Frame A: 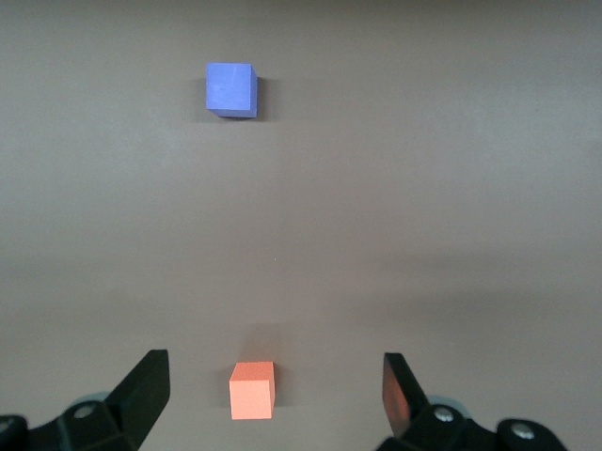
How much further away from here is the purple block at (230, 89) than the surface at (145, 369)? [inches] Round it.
14 in
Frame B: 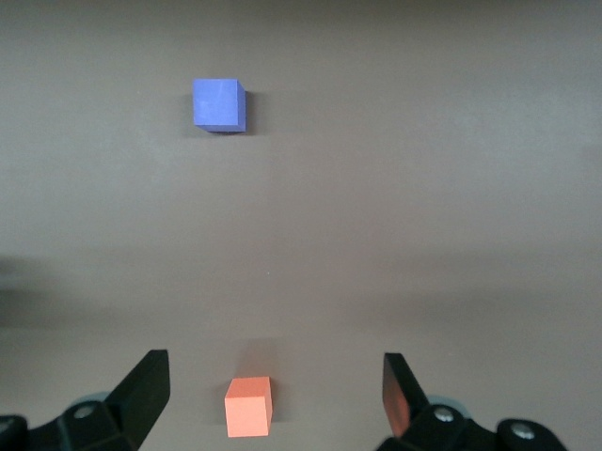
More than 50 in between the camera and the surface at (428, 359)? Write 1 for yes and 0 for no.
0
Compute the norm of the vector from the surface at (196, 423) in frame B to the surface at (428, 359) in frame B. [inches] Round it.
15 in
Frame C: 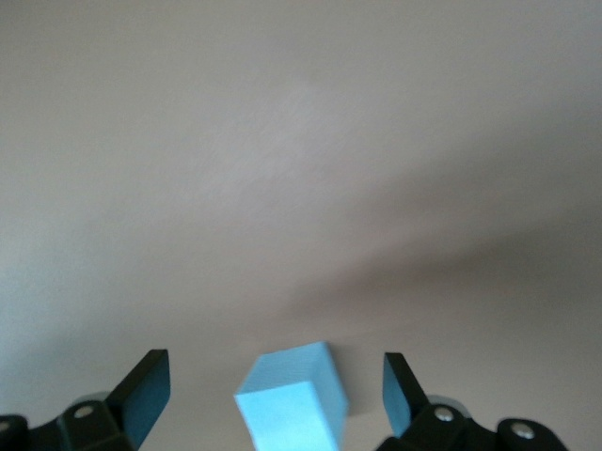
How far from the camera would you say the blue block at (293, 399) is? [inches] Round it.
9 in
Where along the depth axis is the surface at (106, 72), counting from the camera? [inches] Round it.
11 in
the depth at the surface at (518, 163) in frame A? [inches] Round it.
22 in
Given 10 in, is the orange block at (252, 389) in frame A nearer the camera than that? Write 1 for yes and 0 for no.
0
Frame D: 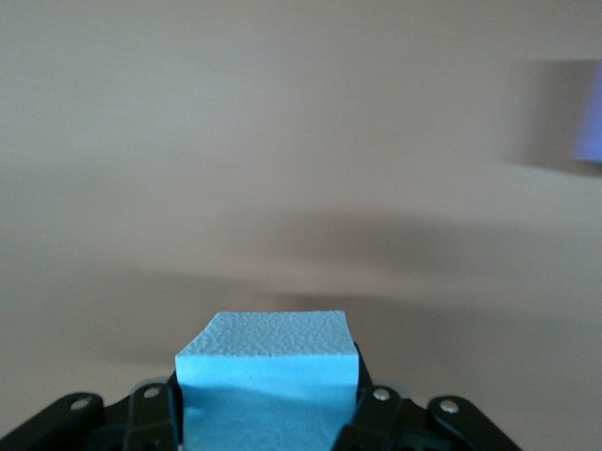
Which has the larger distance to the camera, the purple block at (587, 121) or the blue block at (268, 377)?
the purple block
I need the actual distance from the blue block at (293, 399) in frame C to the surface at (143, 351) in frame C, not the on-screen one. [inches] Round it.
7 in
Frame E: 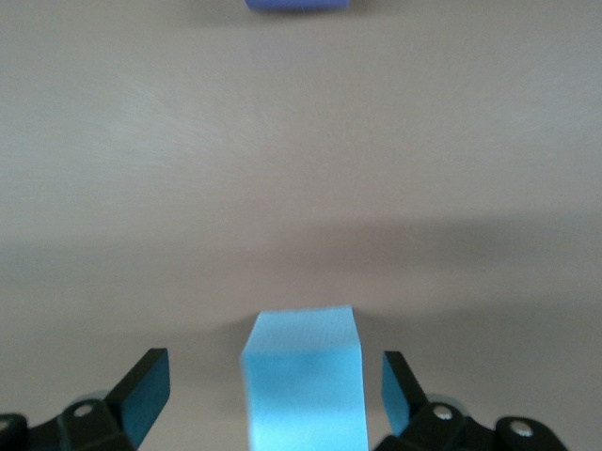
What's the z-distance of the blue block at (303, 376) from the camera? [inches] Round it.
7 in
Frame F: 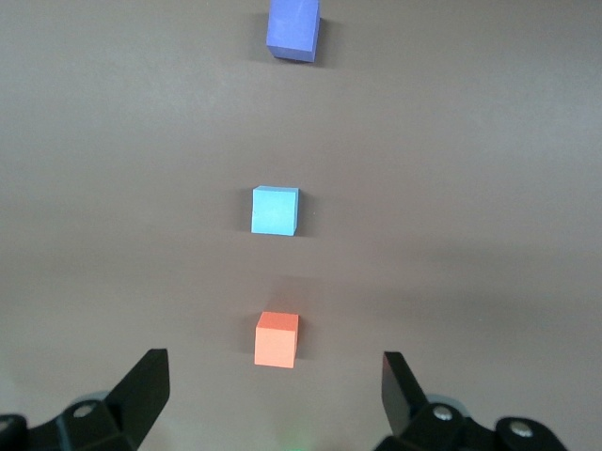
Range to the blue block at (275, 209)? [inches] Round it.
19 in
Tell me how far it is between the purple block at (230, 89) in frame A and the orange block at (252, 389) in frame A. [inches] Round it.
17 in
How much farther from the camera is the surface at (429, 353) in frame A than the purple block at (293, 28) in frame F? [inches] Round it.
6 in
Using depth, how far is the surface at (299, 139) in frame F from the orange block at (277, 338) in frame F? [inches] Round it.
12 in
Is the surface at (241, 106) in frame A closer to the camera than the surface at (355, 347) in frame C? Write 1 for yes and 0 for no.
0
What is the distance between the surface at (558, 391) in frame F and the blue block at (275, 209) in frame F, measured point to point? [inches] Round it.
22 in
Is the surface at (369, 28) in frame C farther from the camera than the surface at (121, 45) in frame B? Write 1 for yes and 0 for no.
0
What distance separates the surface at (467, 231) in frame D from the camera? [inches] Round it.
9 in
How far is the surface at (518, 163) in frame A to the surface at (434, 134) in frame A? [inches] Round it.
5 in
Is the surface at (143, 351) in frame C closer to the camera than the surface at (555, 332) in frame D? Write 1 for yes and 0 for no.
0
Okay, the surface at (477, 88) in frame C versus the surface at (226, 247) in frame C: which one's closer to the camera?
the surface at (477, 88) in frame C
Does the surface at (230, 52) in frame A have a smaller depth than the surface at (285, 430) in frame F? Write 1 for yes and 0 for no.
1
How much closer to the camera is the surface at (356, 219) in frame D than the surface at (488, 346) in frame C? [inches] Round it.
2 in
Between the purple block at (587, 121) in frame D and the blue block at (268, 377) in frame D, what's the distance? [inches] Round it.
9 in
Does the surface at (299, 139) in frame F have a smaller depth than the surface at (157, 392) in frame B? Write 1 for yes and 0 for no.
0
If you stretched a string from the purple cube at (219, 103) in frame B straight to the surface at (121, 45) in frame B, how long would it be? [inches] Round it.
8 in
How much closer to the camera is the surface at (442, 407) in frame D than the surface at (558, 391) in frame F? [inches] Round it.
19 in
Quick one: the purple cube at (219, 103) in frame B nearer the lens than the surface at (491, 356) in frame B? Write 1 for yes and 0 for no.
1
